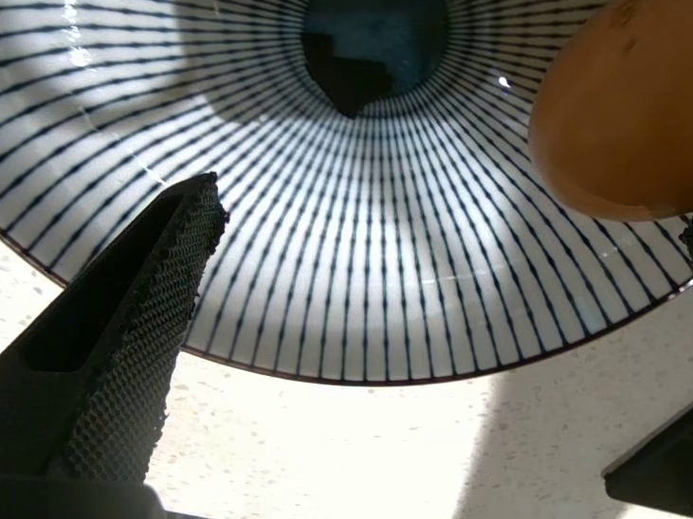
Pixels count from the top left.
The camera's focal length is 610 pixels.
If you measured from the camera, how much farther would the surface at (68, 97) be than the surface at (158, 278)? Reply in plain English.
That's about 4.3cm.
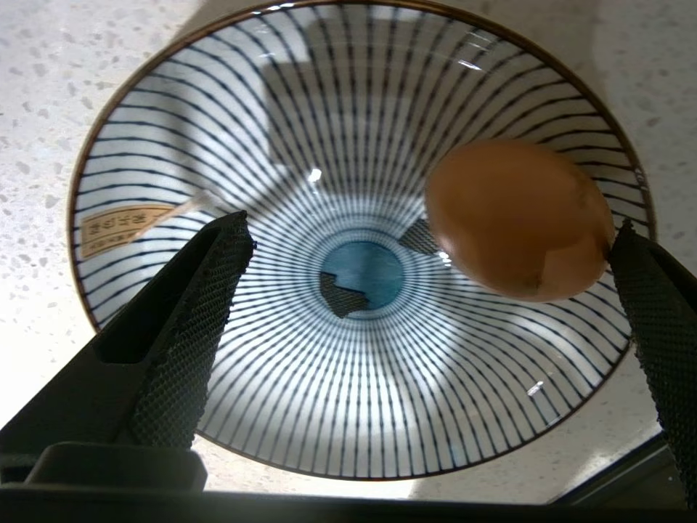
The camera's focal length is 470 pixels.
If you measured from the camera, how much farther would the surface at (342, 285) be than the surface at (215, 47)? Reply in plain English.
That's about 4.9cm.
